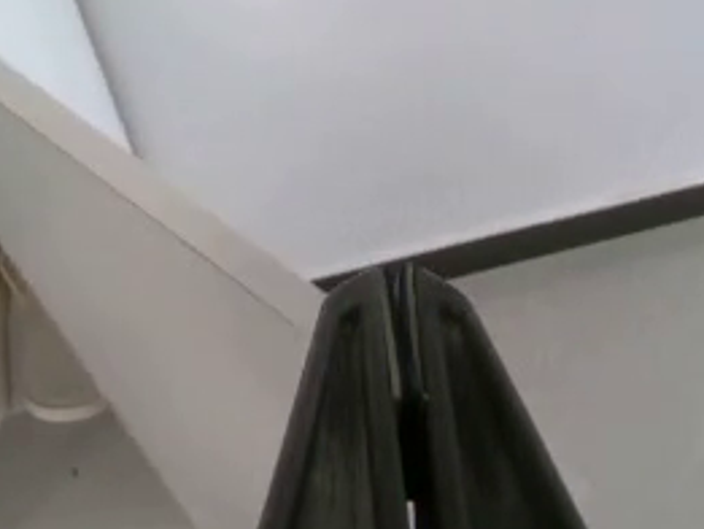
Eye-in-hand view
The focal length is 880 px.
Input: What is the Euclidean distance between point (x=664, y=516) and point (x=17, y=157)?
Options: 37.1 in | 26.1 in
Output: 37.1 in
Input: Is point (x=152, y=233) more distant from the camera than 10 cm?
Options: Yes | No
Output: Yes
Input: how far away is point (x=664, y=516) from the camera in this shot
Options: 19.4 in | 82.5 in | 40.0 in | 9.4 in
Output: 40.0 in
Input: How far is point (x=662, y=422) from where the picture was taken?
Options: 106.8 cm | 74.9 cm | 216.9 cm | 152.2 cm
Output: 106.8 cm
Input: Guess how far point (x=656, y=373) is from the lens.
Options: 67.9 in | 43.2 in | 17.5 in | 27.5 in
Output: 43.2 in
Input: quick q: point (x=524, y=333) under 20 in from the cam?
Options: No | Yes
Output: No
